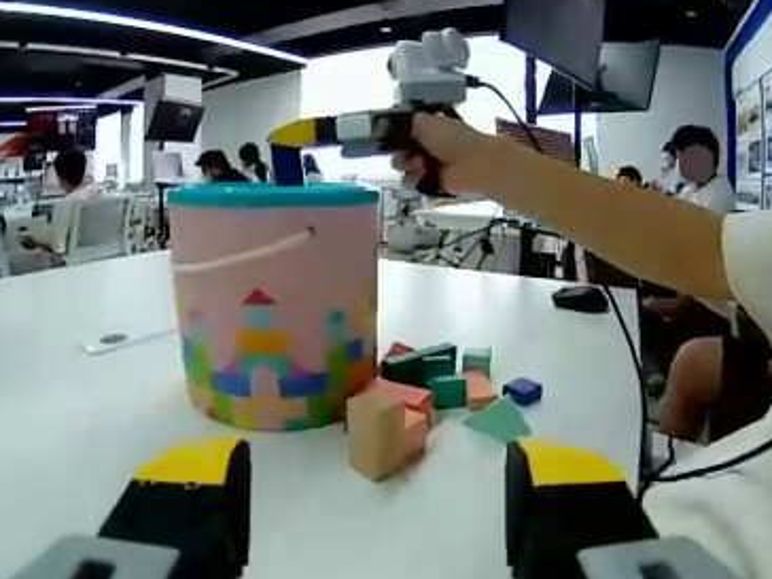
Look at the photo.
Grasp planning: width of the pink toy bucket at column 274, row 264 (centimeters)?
17 centimeters
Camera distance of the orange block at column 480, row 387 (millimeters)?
407 millimeters
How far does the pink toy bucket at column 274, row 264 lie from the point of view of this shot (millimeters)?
329 millimeters
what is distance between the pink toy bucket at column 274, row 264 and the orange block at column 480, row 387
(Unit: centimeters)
23 centimeters
